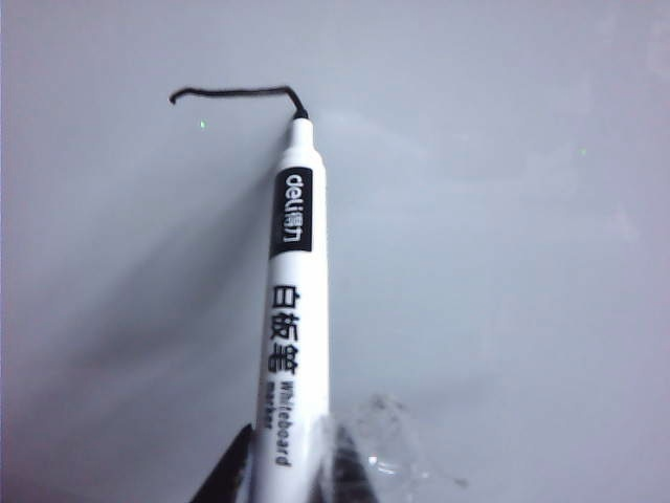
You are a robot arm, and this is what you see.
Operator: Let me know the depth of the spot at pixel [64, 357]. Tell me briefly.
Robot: The spot at pixel [64, 357] is at a depth of 246 millimetres.
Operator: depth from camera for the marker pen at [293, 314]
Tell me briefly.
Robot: The range from the camera to the marker pen at [293, 314] is 102 millimetres.
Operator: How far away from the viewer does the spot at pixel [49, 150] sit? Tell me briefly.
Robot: The range from the camera to the spot at pixel [49, 150] is 183 millimetres.
